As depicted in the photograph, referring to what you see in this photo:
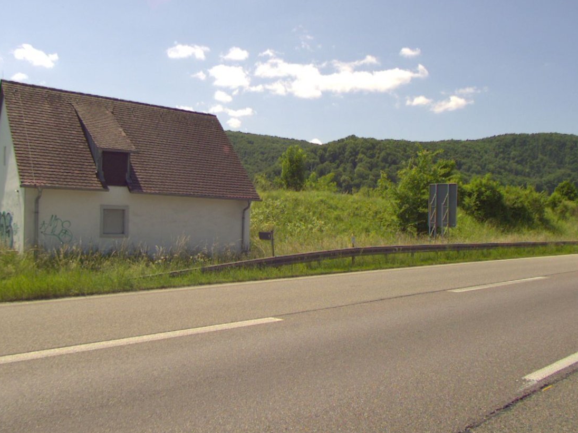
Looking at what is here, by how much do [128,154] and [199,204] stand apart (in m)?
3.81

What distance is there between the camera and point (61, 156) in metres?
18.8

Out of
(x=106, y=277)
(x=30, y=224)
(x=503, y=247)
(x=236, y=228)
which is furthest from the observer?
(x=503, y=247)

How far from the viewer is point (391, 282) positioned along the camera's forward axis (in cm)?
1421

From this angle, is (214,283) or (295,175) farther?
(295,175)

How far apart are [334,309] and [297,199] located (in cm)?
2692

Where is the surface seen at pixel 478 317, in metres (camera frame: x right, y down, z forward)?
(3.06, 1.60, 9.01)

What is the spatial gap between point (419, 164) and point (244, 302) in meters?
25.9

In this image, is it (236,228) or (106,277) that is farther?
(236,228)

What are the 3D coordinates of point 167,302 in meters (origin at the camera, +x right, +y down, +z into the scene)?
(-2.36, 1.60, 9.91)

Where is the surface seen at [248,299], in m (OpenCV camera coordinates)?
(-0.84, 1.62, 10.58)

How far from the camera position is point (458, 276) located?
53.9ft

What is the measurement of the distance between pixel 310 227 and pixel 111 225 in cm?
1618

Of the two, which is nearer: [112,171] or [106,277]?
[106,277]

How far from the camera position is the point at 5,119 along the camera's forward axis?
1986cm

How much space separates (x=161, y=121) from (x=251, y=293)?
14.4m

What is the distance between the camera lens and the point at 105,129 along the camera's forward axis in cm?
2028

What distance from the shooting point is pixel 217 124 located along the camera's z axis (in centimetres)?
2604

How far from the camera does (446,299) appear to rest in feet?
36.0

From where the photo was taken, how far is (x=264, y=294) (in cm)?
1138

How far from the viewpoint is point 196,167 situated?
22.8 meters

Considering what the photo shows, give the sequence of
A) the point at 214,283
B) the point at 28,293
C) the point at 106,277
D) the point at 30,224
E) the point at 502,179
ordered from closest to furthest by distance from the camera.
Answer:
the point at 28,293, the point at 106,277, the point at 214,283, the point at 30,224, the point at 502,179

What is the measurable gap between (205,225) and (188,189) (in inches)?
74.5
